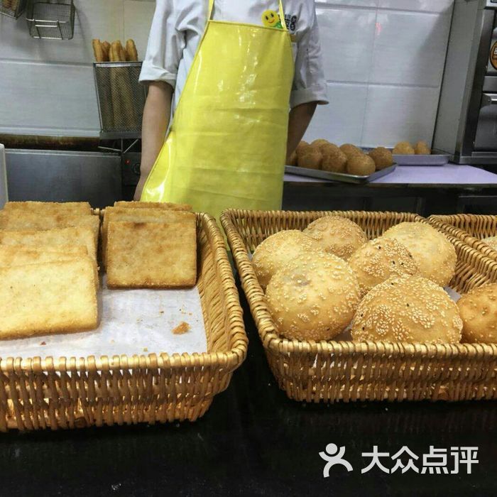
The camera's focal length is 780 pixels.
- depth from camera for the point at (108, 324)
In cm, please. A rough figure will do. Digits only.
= 132
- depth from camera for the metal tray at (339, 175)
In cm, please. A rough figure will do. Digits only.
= 225
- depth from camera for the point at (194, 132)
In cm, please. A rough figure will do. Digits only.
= 180
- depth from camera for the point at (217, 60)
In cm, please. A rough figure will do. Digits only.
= 178
